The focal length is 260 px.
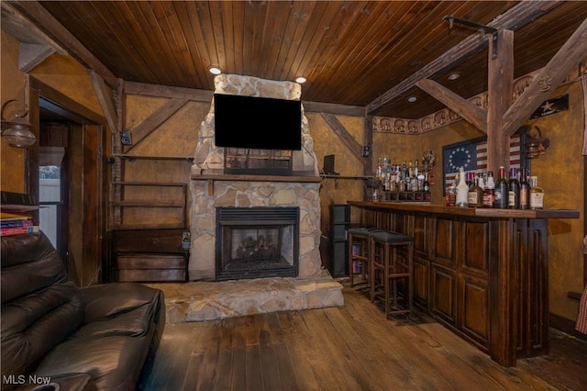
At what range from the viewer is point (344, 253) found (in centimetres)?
404

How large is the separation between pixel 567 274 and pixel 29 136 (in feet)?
16.3

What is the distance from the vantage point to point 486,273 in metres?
2.10

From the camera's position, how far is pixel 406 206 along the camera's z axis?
2.70 metres

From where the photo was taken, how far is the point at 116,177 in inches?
139

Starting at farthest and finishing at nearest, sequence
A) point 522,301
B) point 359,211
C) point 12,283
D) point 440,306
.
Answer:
point 359,211
point 440,306
point 522,301
point 12,283

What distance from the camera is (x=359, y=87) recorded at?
3.62 m

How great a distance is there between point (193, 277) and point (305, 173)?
76.0 inches

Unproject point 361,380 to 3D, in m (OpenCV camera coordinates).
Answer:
(0.47, 1.27, 1.80)

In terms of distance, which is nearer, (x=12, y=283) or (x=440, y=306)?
(x=12, y=283)

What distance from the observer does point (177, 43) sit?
2555 mm

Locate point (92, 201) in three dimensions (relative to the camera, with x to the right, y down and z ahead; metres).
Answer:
(-2.49, 0.07, 3.22)

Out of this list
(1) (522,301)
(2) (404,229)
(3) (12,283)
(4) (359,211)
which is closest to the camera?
(3) (12,283)

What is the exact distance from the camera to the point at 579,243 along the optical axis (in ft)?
8.24

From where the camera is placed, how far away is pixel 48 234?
10.2ft

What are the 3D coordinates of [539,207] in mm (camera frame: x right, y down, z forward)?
(1838, 92, 1949)

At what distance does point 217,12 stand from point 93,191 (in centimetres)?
261

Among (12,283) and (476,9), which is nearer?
(12,283)

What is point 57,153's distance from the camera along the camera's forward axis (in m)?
3.08

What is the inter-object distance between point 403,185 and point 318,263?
1.88 metres

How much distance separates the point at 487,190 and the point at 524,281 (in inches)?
29.7

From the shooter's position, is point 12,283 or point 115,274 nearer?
point 12,283

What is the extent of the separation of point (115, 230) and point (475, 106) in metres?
4.36
